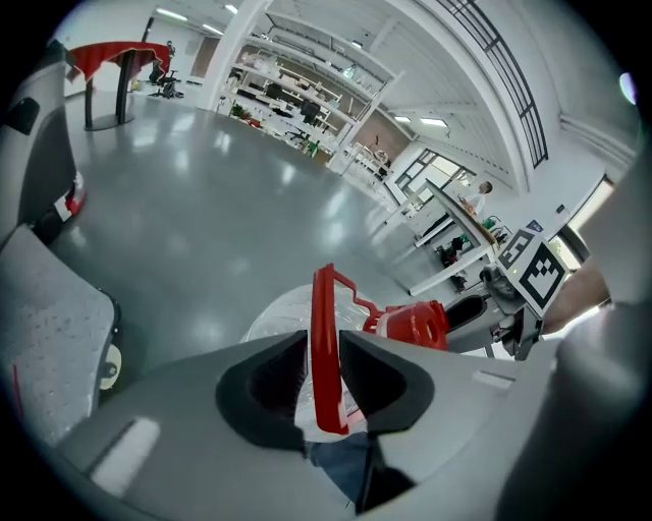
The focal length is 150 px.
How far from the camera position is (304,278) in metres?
0.756

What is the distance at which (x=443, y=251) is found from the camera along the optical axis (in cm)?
293.4

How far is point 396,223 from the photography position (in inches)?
88.67

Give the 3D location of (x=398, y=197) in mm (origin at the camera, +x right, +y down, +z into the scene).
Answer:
(2794, -2280, 5357)

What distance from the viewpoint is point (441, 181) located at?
13.752 feet

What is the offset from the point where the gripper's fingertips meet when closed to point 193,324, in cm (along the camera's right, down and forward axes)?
(-44.5, 16.8, 28.1)

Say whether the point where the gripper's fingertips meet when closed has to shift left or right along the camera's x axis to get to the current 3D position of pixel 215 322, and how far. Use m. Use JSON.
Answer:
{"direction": "left", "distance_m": 0.384}

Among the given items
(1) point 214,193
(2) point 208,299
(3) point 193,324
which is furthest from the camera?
(1) point 214,193

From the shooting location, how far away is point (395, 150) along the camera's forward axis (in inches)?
236.57

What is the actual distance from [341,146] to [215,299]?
2.439m

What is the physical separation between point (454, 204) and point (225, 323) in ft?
5.516

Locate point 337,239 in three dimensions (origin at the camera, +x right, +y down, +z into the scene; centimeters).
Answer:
(8.7, -12.9, 110.9)

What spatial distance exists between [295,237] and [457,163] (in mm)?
5909

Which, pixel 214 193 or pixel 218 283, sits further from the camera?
pixel 214 193

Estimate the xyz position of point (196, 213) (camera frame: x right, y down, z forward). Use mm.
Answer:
(-623, -213, 597)

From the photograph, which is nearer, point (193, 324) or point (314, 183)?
point (193, 324)

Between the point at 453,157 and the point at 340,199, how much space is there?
5305mm

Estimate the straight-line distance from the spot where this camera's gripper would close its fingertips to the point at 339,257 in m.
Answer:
0.898

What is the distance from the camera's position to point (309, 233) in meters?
0.973

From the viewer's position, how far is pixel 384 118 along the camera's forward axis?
4.922m

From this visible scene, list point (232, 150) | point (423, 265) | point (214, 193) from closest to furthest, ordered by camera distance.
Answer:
point (214, 193), point (232, 150), point (423, 265)

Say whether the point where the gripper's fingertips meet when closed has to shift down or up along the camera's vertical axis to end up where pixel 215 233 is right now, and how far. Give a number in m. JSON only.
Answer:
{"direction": "up", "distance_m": 0.162}

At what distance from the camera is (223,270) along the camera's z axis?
0.551m

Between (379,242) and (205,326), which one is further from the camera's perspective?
(379,242)

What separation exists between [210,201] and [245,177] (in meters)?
0.383

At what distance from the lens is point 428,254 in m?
2.372

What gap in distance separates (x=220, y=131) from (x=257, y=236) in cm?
148.3
